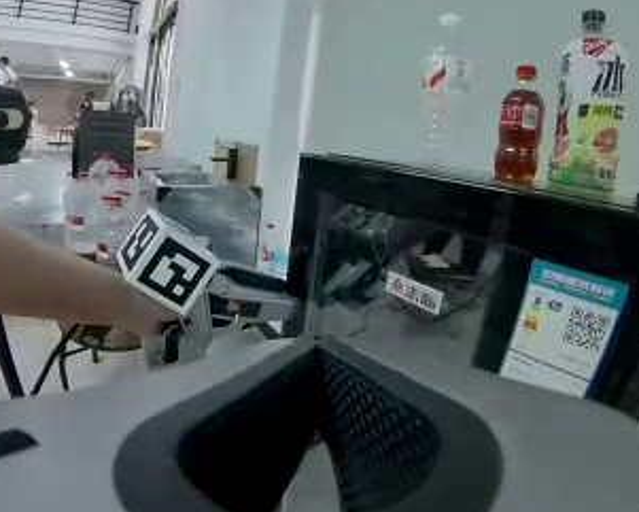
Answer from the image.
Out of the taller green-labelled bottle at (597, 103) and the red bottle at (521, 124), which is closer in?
the taller green-labelled bottle

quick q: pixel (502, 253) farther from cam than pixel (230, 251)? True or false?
false

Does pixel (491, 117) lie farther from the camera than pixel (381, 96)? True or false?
false

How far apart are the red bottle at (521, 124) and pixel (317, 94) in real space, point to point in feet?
4.4 feet

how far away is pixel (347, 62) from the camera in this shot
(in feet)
4.3 feet

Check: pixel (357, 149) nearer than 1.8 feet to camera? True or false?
false

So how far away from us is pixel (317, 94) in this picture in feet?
5.0 feet

